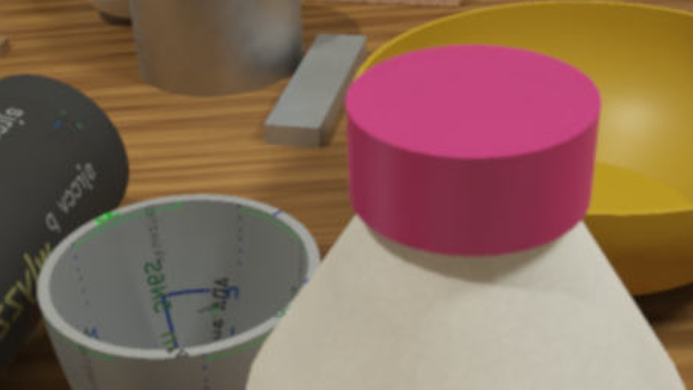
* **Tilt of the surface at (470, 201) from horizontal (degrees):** 90 deg
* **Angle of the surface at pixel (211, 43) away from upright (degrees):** 0 deg
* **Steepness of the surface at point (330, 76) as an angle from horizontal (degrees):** 0 deg
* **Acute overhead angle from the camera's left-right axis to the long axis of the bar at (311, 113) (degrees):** 77 deg
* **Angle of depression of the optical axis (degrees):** 31 deg
